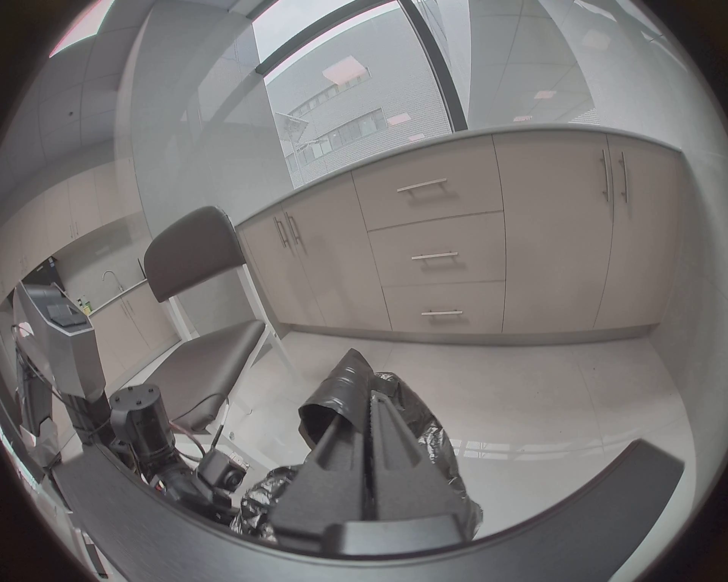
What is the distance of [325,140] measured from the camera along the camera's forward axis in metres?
1.043

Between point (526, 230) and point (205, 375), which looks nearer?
point (205, 375)

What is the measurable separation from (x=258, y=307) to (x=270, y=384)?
572 mm

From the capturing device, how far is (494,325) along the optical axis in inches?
25.09

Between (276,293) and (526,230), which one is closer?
(526,230)

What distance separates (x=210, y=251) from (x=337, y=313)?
62.1 cm

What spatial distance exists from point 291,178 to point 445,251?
1323 mm

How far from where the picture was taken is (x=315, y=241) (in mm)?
804

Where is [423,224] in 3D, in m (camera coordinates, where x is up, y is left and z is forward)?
(0.213, -0.188, 0.587)

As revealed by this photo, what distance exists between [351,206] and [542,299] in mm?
731

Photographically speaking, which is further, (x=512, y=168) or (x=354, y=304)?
(x=354, y=304)

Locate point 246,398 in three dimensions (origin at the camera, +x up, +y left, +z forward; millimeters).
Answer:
(-533, 586, 813)

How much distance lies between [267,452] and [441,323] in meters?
0.824

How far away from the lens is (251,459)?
275 mm

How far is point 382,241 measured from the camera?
67.9cm

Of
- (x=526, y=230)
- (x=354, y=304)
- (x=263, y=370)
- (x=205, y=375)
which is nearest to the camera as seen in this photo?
(x=205, y=375)

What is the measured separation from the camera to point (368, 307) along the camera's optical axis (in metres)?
0.855

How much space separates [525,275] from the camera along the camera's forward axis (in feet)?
1.678

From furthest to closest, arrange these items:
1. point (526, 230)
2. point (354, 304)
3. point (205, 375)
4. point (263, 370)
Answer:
point (263, 370) → point (354, 304) → point (526, 230) → point (205, 375)

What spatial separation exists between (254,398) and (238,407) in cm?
9.9

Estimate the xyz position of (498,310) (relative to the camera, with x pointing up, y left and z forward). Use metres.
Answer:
(-0.066, -0.472, 0.605)

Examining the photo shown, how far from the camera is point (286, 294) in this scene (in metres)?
1.061

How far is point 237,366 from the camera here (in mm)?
357
